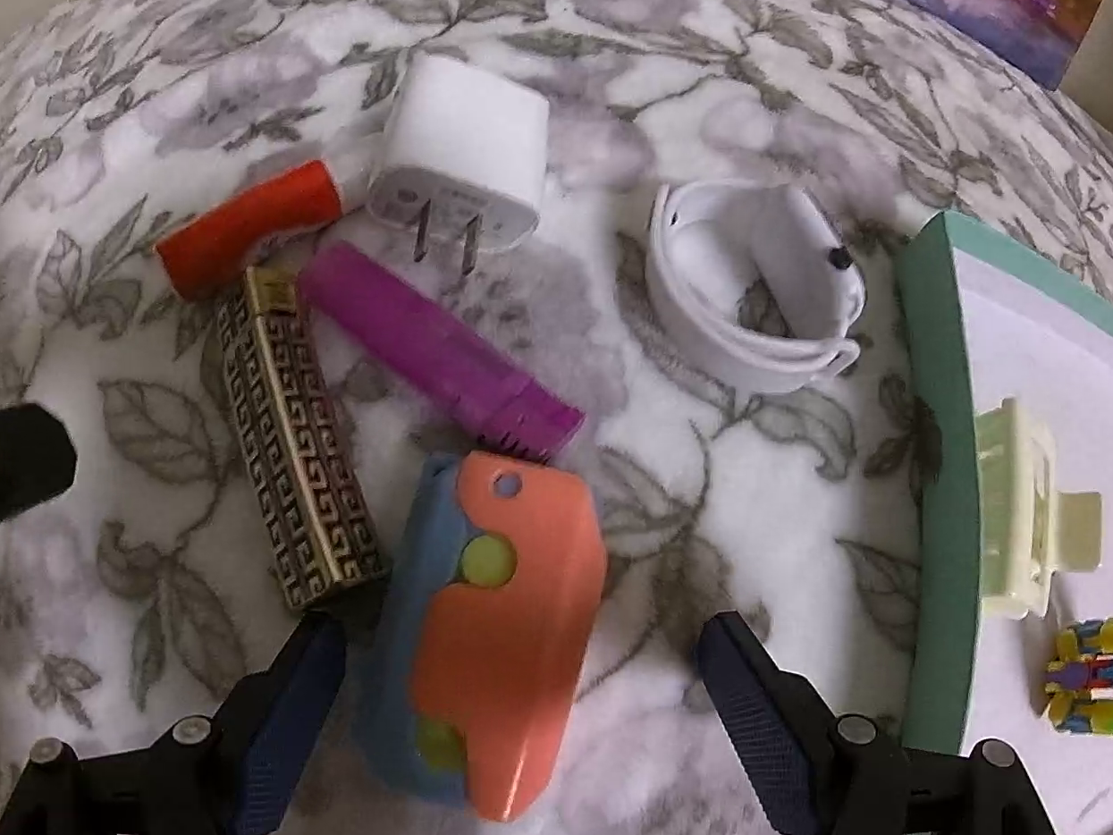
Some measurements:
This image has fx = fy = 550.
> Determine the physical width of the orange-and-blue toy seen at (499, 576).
3.9 cm.
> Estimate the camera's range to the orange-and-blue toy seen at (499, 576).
10.1 cm.
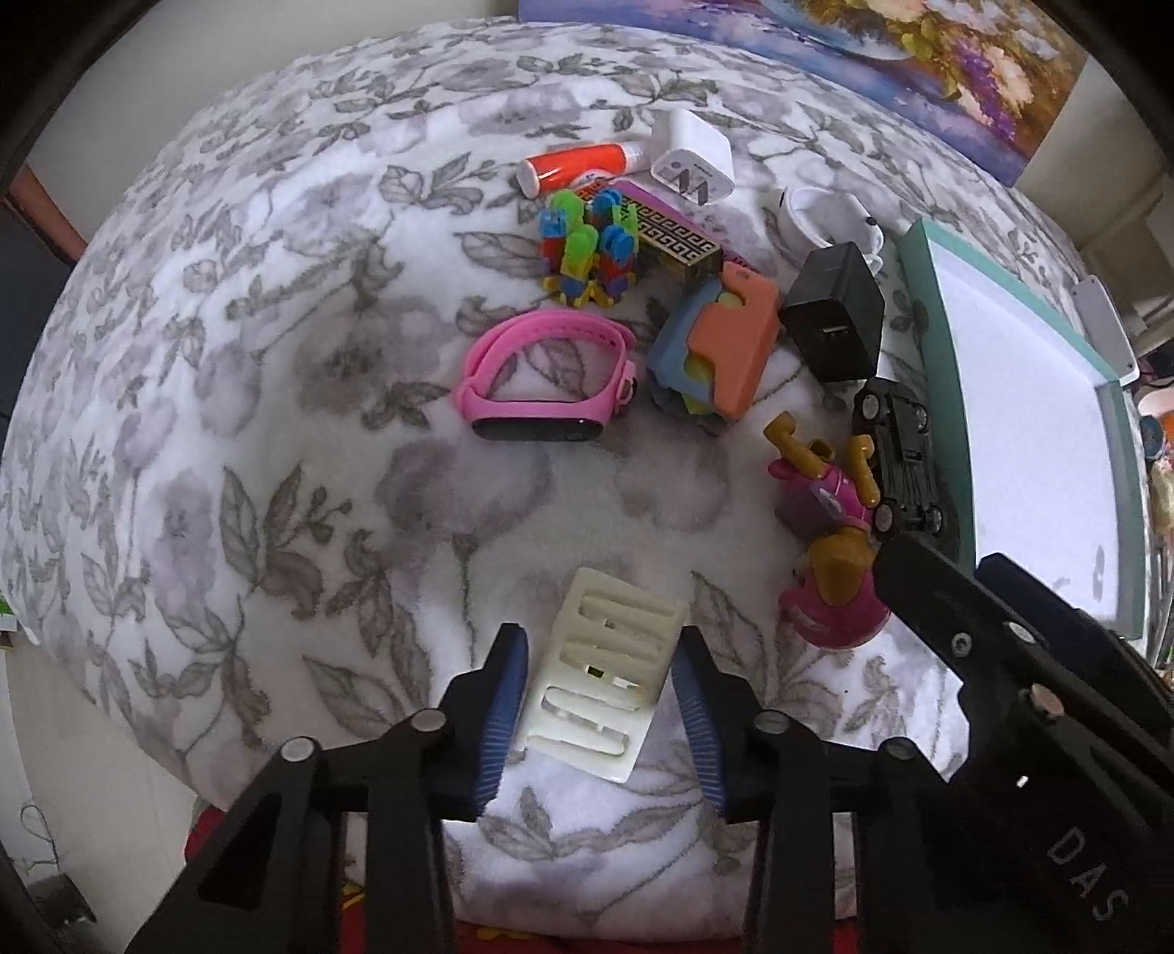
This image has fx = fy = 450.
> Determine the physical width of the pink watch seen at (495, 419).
6.0 cm.
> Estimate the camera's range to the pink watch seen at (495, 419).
14.2 cm.
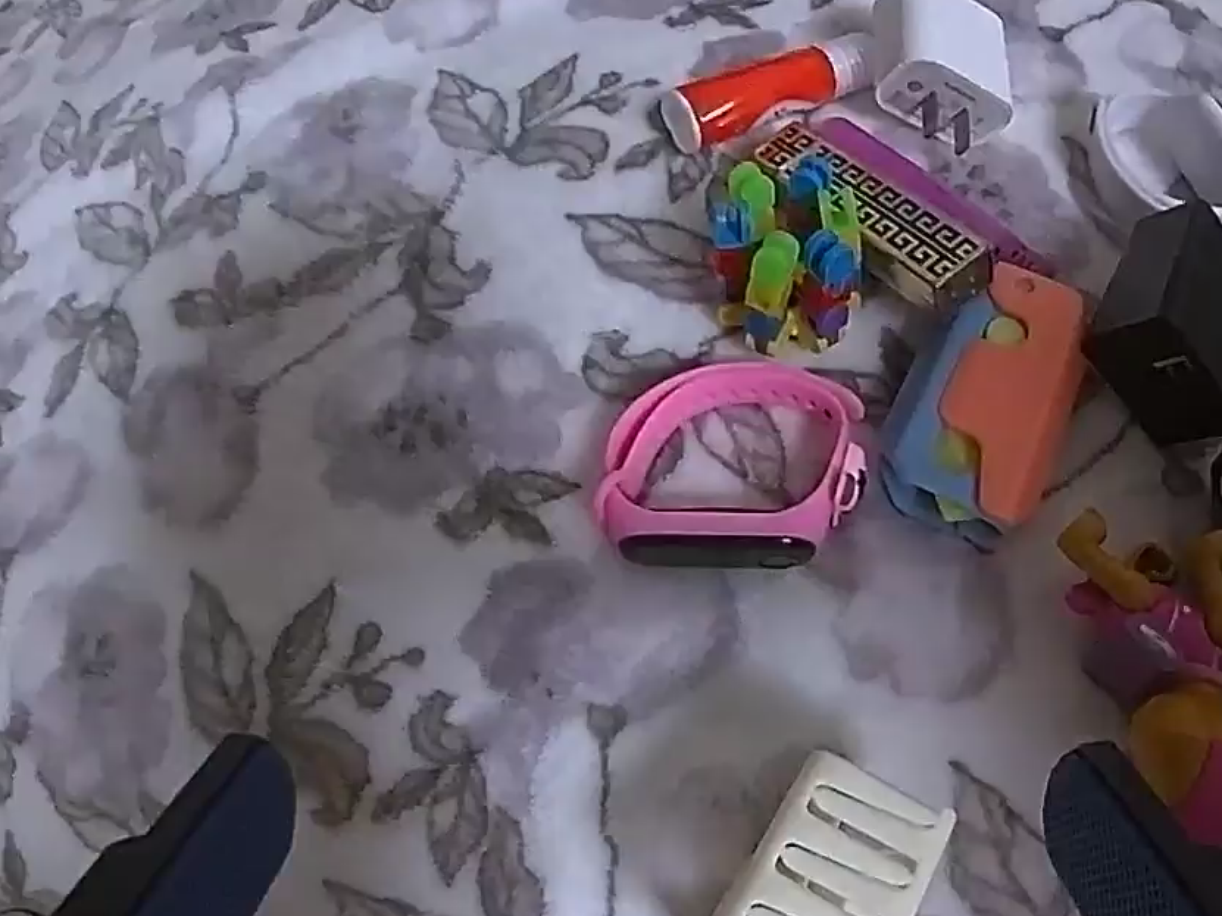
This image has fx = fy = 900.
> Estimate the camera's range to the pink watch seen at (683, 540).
20.0 cm.
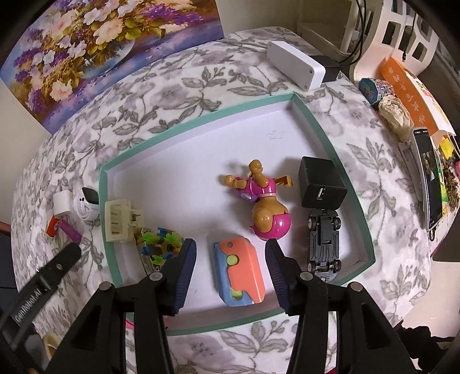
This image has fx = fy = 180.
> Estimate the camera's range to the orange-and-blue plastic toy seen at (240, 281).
15.3 cm.
